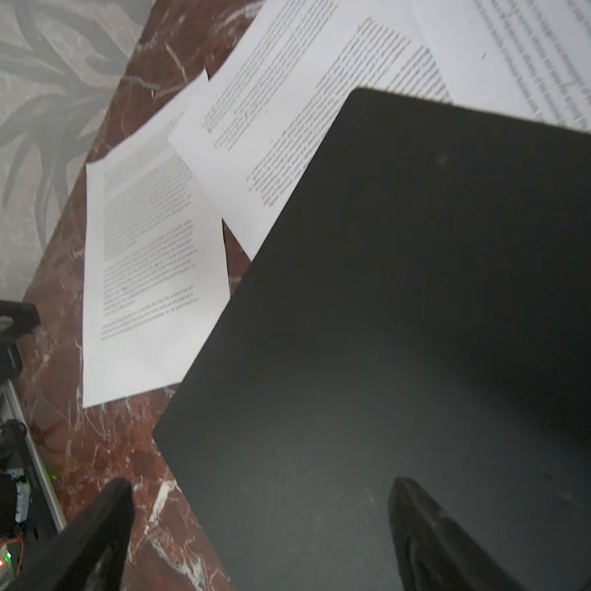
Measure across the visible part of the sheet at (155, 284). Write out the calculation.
Physical span ≈ 29.3 cm
Opposite edges: (155, 115), (155, 388)
Span in the image = 388 - 115 = 273 px
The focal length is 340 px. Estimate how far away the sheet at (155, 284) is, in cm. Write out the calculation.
Distance = focal length · physical span / span in the image = 340 · 29.3 / 273 = 36.5 cm
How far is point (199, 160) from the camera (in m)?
0.33
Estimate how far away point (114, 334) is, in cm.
35.6
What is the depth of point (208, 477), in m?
0.25
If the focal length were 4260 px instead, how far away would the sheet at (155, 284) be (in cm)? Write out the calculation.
Distance = focal length · physical span / span in the image = 4260 · 29.3 / 273 = 457.2 cm
